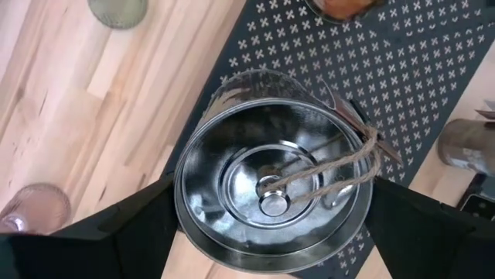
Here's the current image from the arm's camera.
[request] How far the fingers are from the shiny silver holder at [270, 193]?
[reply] about 0.6 inches
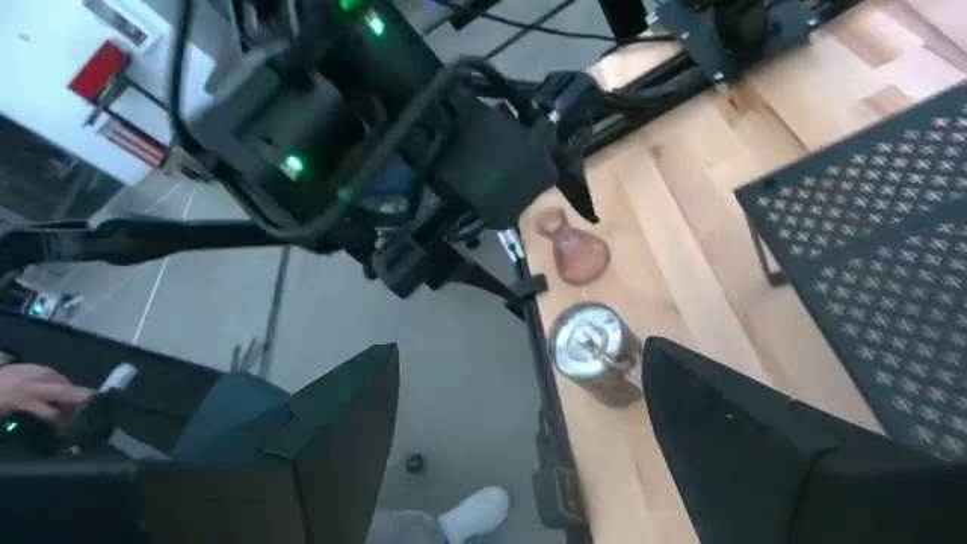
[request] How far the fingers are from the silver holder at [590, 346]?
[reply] about 13.9 inches
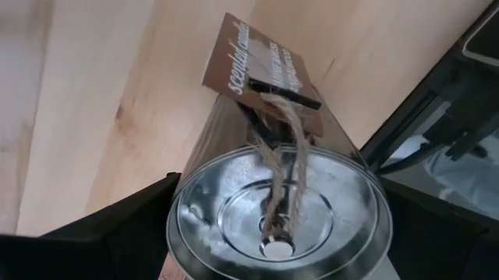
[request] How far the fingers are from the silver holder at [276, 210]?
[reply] about 1.1 inches
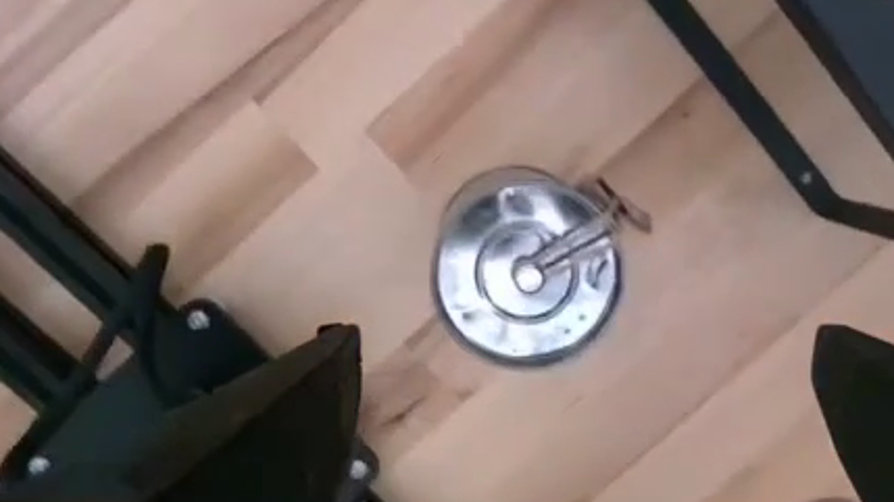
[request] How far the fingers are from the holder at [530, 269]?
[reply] about 6.1 inches
